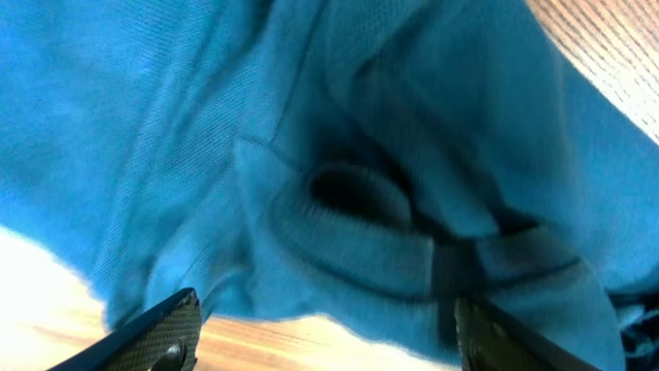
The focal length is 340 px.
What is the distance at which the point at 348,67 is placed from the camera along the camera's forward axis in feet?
0.394

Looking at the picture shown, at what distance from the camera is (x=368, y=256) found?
134mm

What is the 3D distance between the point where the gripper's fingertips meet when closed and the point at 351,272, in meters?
0.041

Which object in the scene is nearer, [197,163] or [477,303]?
[477,303]

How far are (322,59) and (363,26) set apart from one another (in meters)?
0.018

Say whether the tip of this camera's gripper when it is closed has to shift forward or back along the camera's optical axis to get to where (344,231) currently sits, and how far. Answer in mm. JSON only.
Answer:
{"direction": "forward", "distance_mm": 37}

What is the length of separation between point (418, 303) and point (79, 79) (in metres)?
0.148

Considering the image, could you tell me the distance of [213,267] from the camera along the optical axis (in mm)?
150

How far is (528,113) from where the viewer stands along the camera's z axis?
140mm

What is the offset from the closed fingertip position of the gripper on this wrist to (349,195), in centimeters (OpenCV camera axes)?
(0.9, -3.0, 4.1)

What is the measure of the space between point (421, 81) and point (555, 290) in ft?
0.334

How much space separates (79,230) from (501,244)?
0.181 meters

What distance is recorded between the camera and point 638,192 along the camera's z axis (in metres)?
0.178

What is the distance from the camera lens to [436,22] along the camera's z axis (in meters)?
0.117

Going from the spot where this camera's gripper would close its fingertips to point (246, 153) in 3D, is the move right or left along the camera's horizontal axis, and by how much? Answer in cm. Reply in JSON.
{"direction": "left", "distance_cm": 3.2}

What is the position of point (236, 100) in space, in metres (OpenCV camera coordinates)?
(-0.034, -0.031, 0.119)

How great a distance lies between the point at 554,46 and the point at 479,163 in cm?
5.3

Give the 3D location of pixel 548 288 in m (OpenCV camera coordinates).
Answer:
(0.090, 0.042, 0.137)

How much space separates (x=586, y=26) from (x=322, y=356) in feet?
0.764

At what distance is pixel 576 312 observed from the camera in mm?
137

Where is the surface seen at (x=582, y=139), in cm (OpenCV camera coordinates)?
(12.0, -2.2, 15.7)

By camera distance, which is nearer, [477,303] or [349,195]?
[477,303]

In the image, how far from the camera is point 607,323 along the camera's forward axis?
143mm

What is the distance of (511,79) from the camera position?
0.132 meters
